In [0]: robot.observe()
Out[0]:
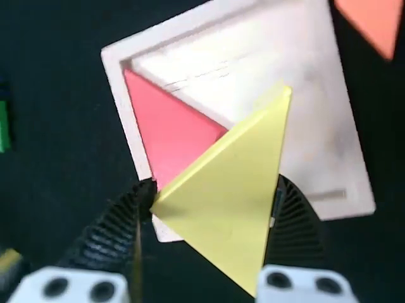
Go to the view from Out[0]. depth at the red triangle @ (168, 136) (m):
0.171
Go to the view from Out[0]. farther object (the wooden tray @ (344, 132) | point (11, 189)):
point (11, 189)
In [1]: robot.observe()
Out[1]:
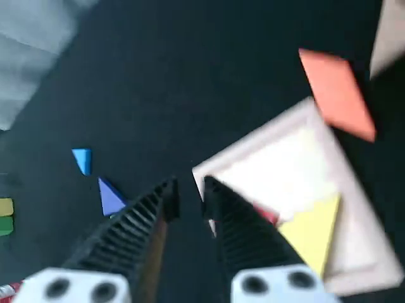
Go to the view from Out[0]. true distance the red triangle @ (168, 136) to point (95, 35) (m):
0.078
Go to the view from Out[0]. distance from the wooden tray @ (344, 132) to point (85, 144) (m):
0.160
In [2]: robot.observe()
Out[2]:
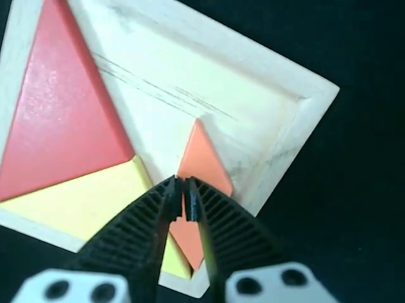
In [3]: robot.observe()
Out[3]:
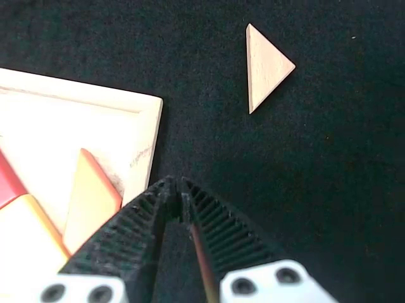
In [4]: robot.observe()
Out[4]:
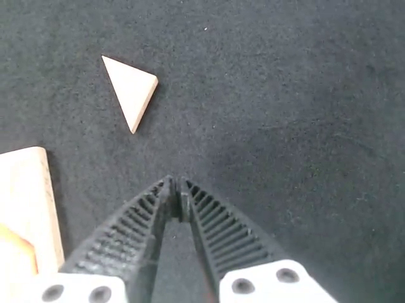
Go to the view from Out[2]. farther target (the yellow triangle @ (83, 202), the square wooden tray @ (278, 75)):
yellow triangle
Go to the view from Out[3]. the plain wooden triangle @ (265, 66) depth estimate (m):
0.154
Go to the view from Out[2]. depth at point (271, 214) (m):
0.136
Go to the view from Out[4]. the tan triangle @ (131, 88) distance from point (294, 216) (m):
0.116
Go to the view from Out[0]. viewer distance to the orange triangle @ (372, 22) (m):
0.124
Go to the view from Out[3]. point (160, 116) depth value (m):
0.159
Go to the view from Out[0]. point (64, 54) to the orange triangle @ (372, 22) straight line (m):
0.178
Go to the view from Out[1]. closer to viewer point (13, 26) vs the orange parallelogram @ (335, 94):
orange parallelogram @ (335, 94)
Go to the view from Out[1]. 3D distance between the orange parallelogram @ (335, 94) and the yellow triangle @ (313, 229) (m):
0.095
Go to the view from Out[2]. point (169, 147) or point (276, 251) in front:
point (276, 251)
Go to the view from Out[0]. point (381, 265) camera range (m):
0.150
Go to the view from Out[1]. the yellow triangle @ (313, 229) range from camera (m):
0.203
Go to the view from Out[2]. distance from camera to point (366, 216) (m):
0.136
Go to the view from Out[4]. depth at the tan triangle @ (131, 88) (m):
0.162
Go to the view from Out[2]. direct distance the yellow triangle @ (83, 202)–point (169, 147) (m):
0.049
